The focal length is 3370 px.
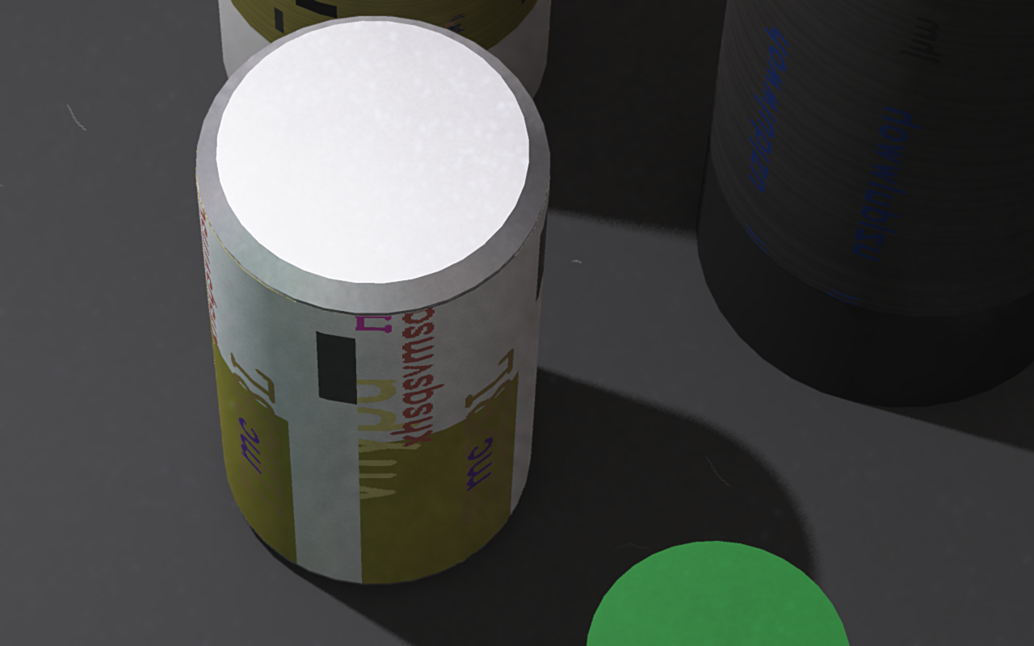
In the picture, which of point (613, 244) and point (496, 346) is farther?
point (613, 244)

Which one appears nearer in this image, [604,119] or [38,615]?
[38,615]

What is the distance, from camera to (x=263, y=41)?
2.424 feet

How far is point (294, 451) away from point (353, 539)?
33 millimetres

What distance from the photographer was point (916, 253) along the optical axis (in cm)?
68.5

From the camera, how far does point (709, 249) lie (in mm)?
745

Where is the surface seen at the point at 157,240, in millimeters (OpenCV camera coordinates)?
(-81, -19, 757)

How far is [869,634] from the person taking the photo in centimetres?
71.3

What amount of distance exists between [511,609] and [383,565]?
31 millimetres

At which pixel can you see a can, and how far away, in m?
(375, 293), 0.612 m

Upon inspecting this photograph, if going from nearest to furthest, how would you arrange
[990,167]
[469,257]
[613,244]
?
[469,257] < [990,167] < [613,244]

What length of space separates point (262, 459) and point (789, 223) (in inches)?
4.68

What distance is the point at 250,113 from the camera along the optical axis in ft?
2.064

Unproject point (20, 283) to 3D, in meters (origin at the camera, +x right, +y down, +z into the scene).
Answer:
(-0.110, -0.009, 0.750)

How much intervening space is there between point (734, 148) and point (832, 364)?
58 millimetres

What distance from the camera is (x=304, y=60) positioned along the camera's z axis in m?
0.635

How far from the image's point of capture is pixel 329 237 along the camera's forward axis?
2.021ft

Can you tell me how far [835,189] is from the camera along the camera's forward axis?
675 mm
